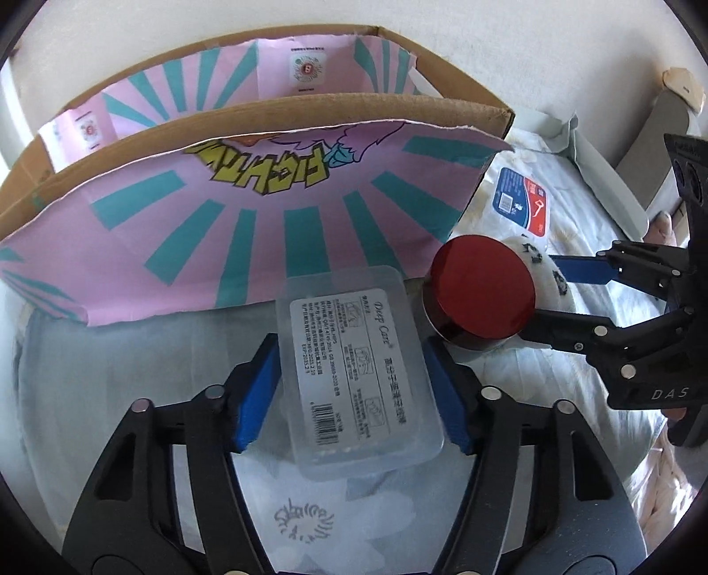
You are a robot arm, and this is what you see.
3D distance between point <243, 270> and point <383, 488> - 112 mm
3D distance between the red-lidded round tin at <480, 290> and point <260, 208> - 82 mm
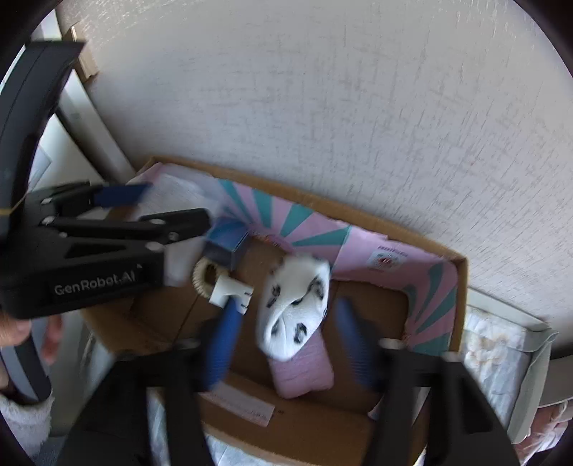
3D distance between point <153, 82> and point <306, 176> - 154 mm
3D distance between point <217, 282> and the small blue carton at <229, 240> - 43 mm
